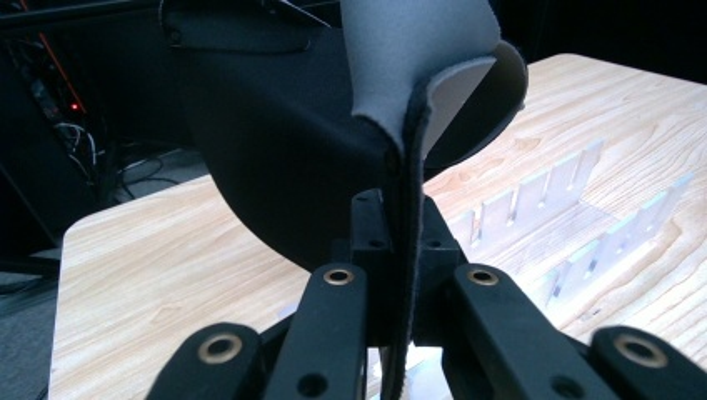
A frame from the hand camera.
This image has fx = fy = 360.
How far do you reckon the sleeve located at (407, 207) is from the surface at (39, 377), in inches? Format: JSON
=> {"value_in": 48.8}
which one is more distant the surface at (185, 167) or the sleeve located at (407, 207)
Format: JSON
=> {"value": "surface at (185, 167)"}
which of the surface at (140, 159) and the surface at (140, 327) does the camera see from farther away
Format: JSON
=> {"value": "surface at (140, 159)"}
Depth reading at the surface at (551, 264), in inches? Format: JSON
=> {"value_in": 11.3}
Which has the larger distance to the camera, the surface at (39, 377) or the surface at (434, 229)? Format: JSON
=> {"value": "surface at (39, 377)"}
For this image, determine the depth of the surface at (27, 334). (Unit: inches) Format: JSON
=> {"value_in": 39.5}
